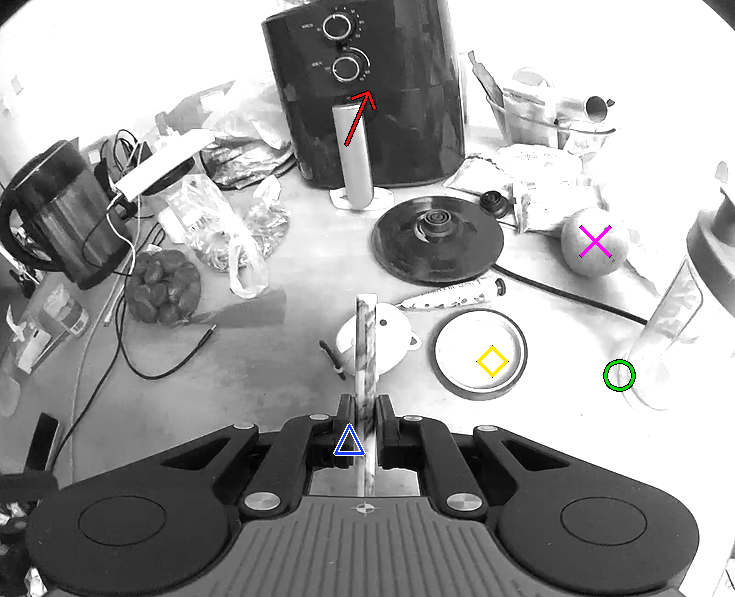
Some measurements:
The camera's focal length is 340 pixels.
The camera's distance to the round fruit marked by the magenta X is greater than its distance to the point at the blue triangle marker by 15 cm.
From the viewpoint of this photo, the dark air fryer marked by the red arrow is 30 cm away.
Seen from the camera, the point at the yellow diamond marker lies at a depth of 25 cm.
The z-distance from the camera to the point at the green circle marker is 21 cm.
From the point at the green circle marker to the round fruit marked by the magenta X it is 11 cm.
